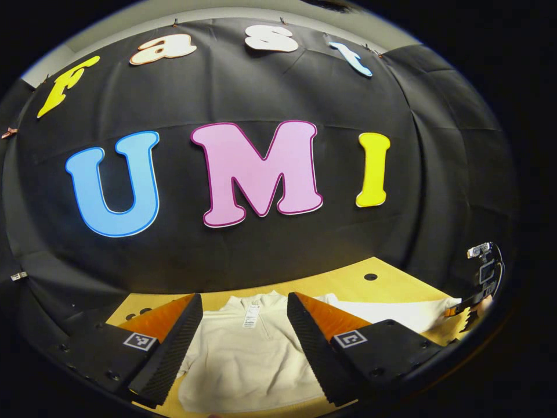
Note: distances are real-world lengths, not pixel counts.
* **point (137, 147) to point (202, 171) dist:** 20.6 cm
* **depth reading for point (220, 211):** 47.7 cm
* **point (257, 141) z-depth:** 46.8 cm
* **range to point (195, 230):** 47.4 cm
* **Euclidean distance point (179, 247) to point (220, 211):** 18.1 cm
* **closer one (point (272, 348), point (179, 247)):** point (272, 348)
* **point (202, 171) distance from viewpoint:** 44.3 cm
